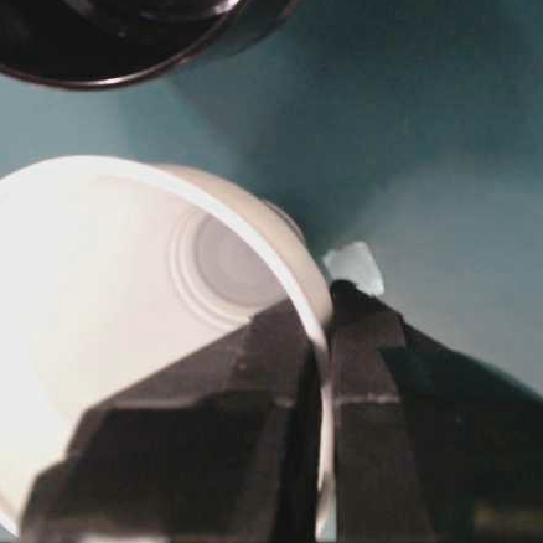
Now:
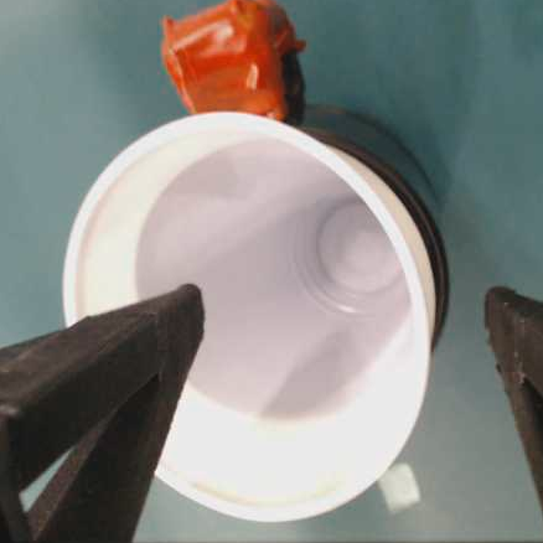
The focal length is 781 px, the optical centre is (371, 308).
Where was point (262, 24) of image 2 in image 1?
out of view
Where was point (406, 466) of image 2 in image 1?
[364, 242]
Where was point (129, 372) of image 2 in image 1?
on the gripper
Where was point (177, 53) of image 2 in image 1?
out of view
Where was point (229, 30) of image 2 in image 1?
out of view
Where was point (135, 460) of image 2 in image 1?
on the gripper
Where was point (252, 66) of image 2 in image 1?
out of view
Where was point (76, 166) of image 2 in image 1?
out of view
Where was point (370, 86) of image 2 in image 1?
out of view
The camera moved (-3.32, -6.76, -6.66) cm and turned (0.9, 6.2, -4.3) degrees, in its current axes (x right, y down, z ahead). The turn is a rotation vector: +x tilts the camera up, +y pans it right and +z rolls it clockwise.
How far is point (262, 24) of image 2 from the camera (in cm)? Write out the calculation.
Match in image 1: out of view, so can't triangulate
Depth ≈ 15.5 cm
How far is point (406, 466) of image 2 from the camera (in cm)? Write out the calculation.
Match in image 1: (364, 242)
Lens distortion: small
Corrected for the turn = (364, 242) rotated by (-0.9, -6.2, 4.3) degrees = (284, 250)
Shift in y = 250 - 466 = -216 px
Pixels from centre = 250 - 308 = -58 px
Depth = (focal length · move down - pixels from centre · move ahead) / shift = (781 · (-6.76) - (-58) · (-6.66)) / (-216) = (-5279.56 - 386.28) / (-216) = -5665.84 / (-216) = 26.2 cm
